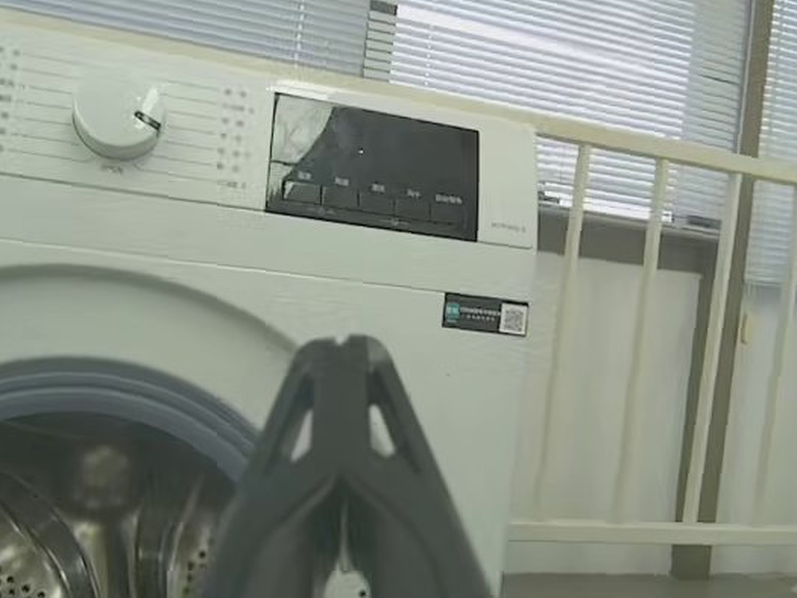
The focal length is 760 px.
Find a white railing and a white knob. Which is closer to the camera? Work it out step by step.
White railing: at (541, 525), depth ≈ 134.4 cm
White knob: at (116, 103), depth ≈ 44.0 cm
Comparison: 44.0 < 134.4
Answer: white knob
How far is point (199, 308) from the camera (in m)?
0.457
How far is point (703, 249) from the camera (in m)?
1.516
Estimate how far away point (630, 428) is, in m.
1.472
